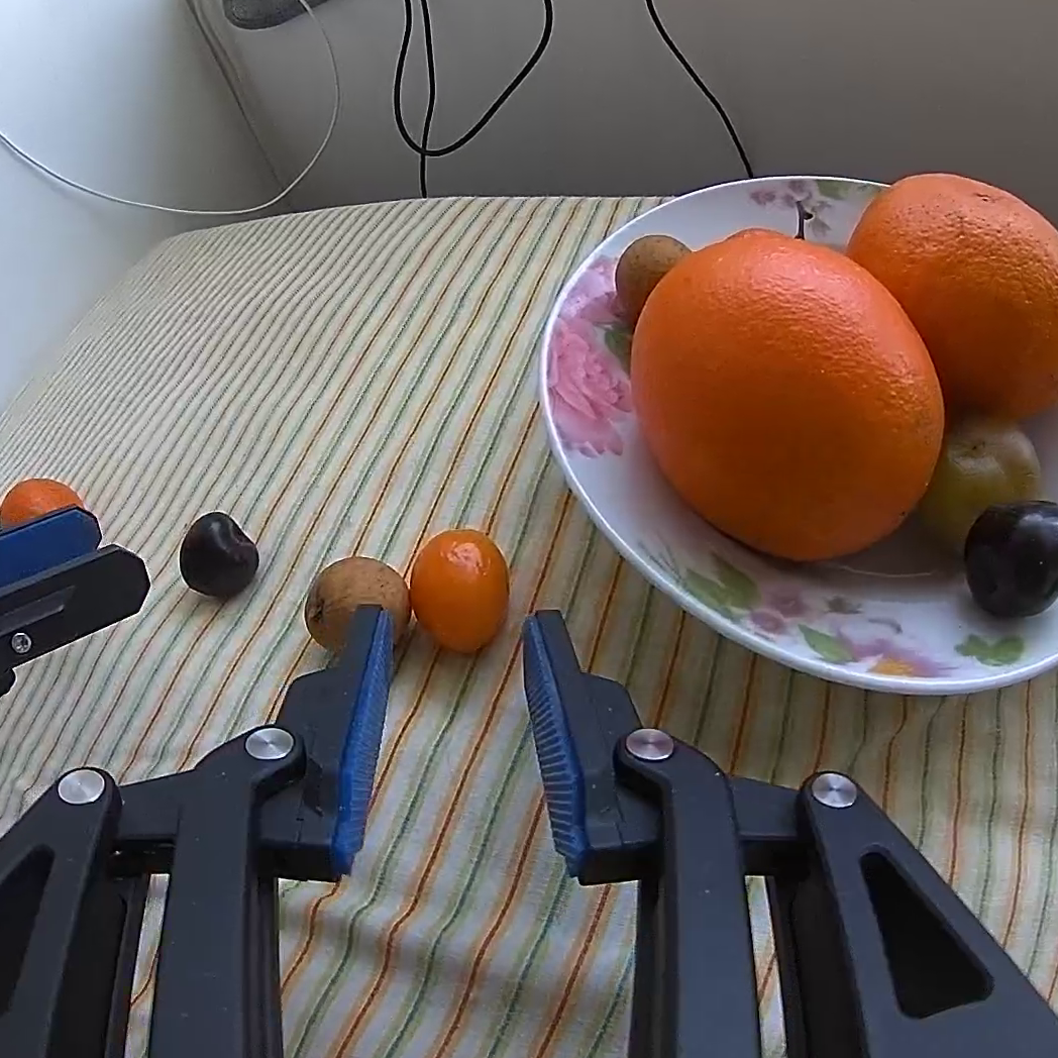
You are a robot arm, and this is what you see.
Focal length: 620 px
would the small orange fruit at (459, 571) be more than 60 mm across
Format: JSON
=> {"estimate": false}
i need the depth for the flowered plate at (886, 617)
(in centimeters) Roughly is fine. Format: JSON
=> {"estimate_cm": 10}
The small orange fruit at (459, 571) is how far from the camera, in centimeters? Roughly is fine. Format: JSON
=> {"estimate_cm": 14}
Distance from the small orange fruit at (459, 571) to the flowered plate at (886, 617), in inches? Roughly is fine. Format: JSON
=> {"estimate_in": 4}
